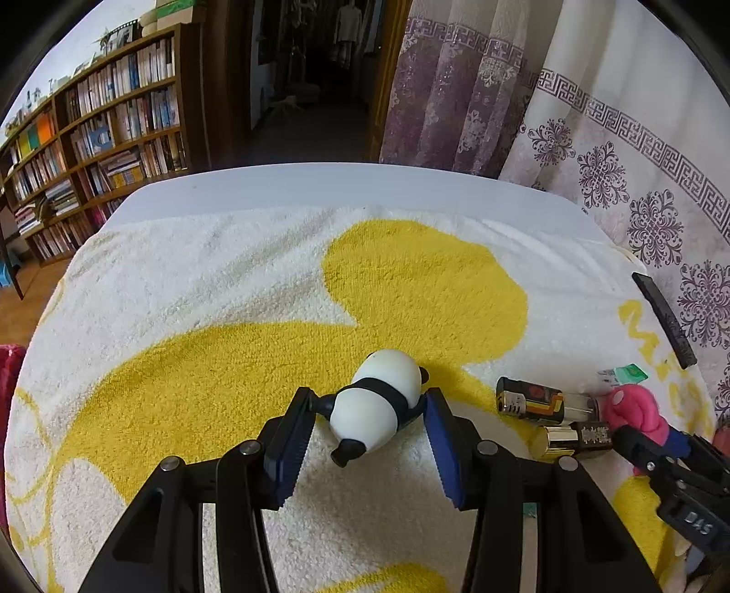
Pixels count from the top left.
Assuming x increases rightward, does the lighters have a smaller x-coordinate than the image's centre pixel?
no
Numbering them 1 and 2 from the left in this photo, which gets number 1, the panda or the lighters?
the panda
